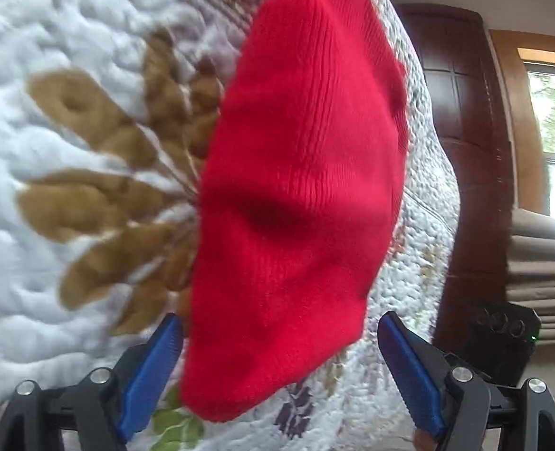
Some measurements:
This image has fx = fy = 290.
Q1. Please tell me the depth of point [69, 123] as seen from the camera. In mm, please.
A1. 81 millimetres

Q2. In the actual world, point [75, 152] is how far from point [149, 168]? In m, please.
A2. 0.03 metres

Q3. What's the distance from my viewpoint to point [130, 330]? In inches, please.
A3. 4 inches

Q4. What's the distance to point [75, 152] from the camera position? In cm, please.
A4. 9 centimetres

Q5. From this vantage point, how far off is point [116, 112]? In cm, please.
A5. 10 centimetres

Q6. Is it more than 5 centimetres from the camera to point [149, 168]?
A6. yep

